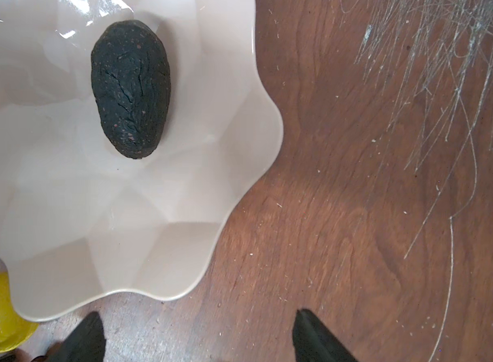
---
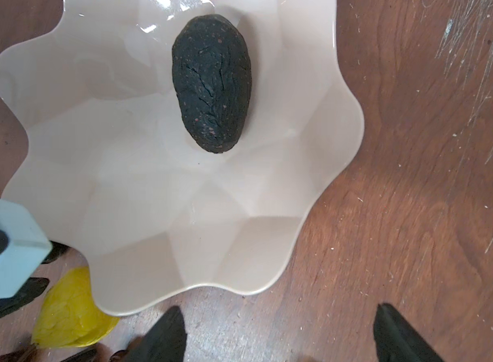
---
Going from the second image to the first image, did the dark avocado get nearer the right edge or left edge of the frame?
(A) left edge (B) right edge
(A) left edge
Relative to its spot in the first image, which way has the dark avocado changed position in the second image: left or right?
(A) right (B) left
(A) right
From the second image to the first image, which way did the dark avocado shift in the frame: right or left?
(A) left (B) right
(A) left
